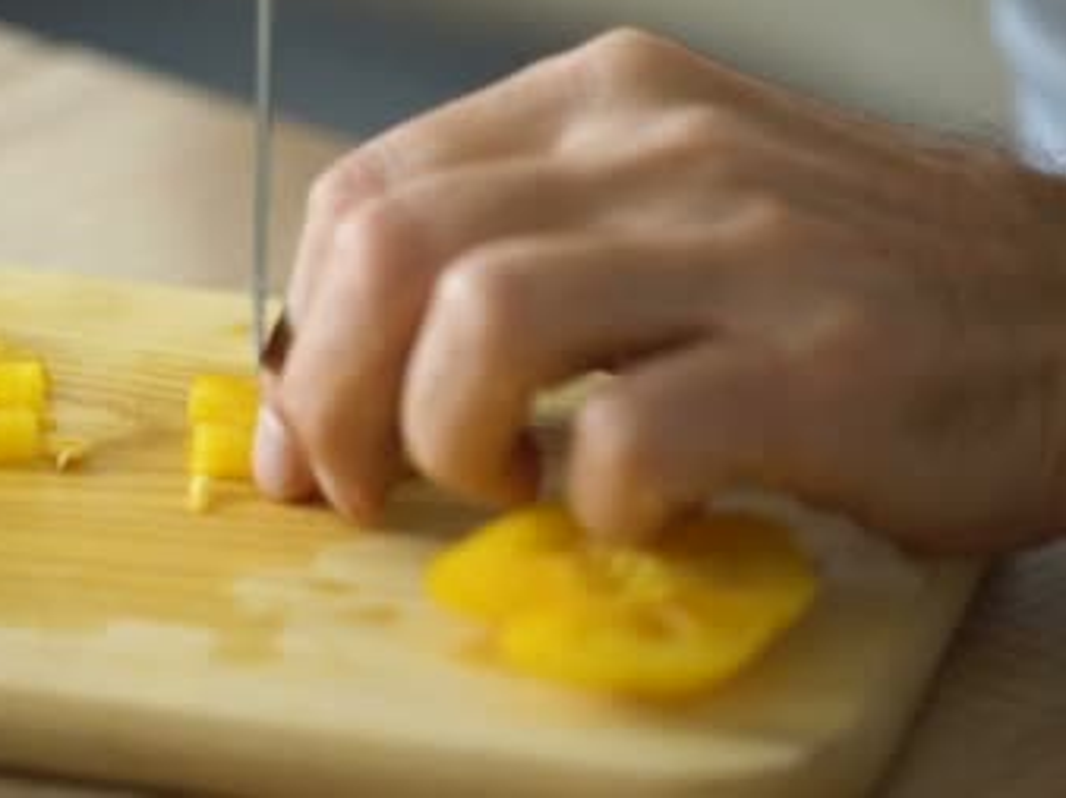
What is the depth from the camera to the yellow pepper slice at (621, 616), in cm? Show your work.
Edges: (425, 586), (814, 601)
Physical span across the view: about 6.7 cm
Apparent span = sqrt((814 - 425)^2 + (601 - 586)^2) = 389 px
Focal length: about 4160 px
Distance = focal length * physical span / apparent span = 4160 * 6.7 / 389 = 71.7 cm
